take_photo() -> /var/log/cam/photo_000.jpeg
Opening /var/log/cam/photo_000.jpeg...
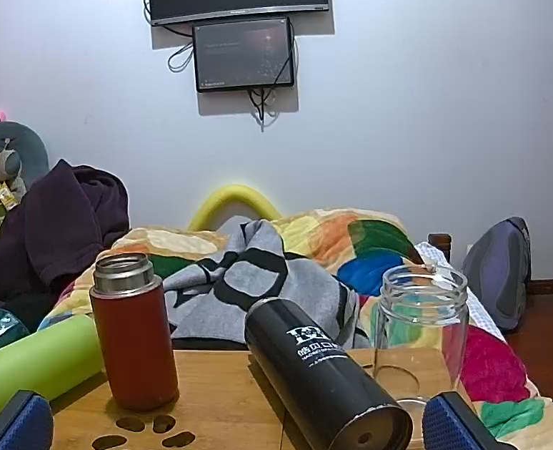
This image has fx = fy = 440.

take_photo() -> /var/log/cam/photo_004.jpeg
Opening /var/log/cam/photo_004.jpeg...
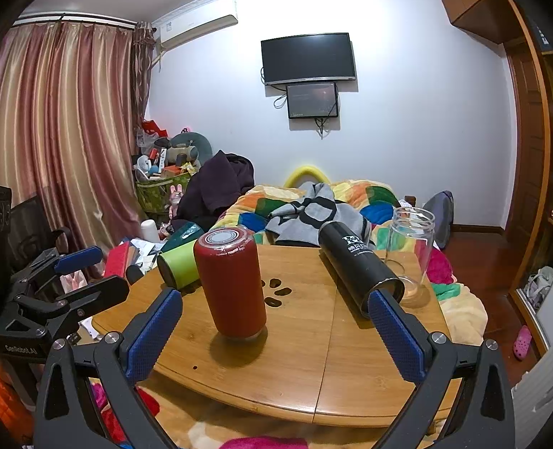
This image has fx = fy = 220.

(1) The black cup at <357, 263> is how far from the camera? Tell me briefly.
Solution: Depth: 0.9 feet.
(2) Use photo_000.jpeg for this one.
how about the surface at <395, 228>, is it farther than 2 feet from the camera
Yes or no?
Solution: yes
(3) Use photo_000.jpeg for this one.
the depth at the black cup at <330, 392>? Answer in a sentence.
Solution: The camera is 0.9 feet from the black cup at <330, 392>.
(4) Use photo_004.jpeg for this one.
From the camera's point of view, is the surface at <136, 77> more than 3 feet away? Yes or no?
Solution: yes
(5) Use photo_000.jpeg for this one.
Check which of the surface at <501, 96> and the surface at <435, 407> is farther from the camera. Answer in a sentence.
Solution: My answer is the surface at <501, 96>.
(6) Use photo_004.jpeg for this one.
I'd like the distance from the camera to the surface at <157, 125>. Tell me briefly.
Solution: Somewhere near 6.6 feet.
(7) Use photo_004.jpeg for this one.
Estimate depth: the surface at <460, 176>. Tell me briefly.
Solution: Roughly 4.8 feet from the viewpoint.
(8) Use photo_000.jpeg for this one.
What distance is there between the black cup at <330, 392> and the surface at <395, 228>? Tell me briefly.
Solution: ~2.8 feet
